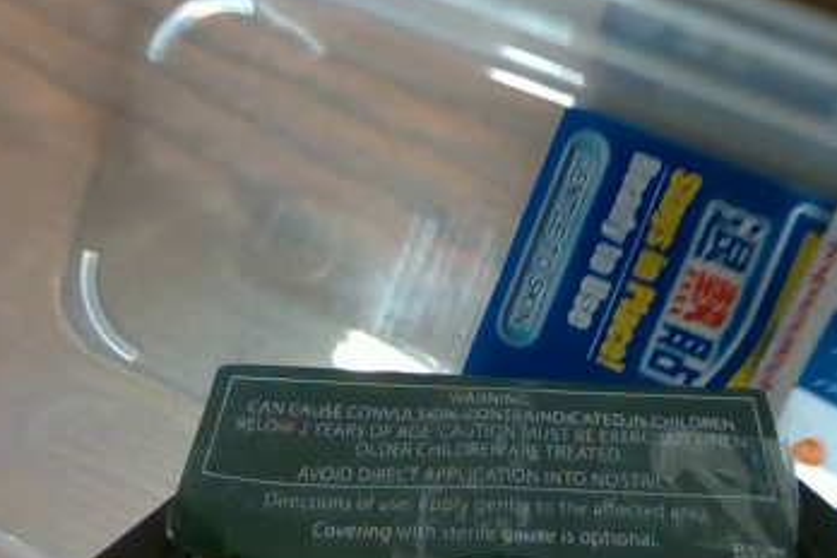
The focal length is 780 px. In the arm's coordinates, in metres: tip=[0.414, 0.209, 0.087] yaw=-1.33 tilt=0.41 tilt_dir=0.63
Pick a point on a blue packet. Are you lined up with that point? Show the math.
Blue packet: pixel (667, 239)
Going straight down, the gripper lands at: (501, 531)
Error right in the image ≈ 0.022 m
Error up in the image ≈ 0.034 m
Image right, in the arm's axes = (cos(yaw), sin(yaw)) = (cos(-1.33), sin(-1.33)) = (0.238, -0.971)
Image up, in the arm's axes = (-sin(yaw), cos(yaw)) = (0.971, 0.238)
Move = error right × image right + error up × image up = 0.022 × (0.238, -0.971) + 0.034 × (0.971, 0.238) = (0.038, -0.013) m
Goal = tip + move = (0.414, 0.209) + (0.038, -0.013) = (0.452, 0.196) m
Distance to move = √(0.038² + (-0.013)²) = 0.040 m
Lined up (within 0.02 m)? 0.040 ≥ 0.02, so no
